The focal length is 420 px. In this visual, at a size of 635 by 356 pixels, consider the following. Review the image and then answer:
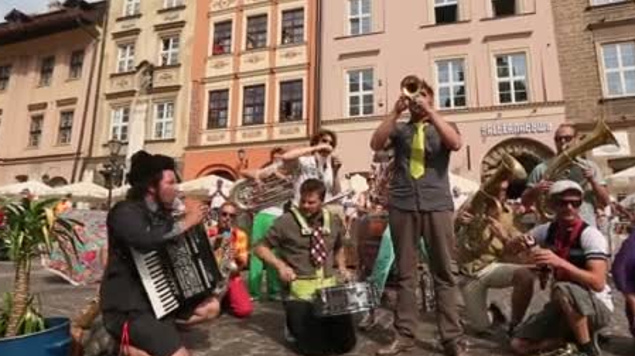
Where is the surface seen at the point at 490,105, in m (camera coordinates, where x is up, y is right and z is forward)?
(2.63, 6.24, 14.81)

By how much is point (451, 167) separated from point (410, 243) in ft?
39.9

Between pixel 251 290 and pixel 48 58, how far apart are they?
23.0 meters

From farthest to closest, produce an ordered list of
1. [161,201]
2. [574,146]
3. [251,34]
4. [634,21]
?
1. [251,34]
2. [634,21]
3. [574,146]
4. [161,201]

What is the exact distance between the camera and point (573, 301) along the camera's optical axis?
285cm

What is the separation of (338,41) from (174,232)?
52.2 feet

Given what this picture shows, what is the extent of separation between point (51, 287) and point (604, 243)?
7.96m

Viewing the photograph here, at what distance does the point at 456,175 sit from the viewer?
13175 millimetres

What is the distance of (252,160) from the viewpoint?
18.0 m

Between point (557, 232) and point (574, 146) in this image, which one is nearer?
point (557, 232)

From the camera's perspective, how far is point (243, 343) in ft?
12.2

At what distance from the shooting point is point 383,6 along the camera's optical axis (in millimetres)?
17185

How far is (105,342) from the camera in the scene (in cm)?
340

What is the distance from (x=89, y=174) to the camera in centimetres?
2009

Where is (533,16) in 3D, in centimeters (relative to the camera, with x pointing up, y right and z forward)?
(591, 791, 1484)

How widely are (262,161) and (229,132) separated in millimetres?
2148

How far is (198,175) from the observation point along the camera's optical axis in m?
18.5

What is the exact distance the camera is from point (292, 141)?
17566 millimetres

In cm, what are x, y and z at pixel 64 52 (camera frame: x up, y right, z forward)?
(652, -1311, 2273)

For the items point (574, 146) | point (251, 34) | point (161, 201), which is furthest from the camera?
point (251, 34)

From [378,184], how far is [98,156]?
18.8 meters

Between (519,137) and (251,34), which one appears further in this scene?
(251,34)
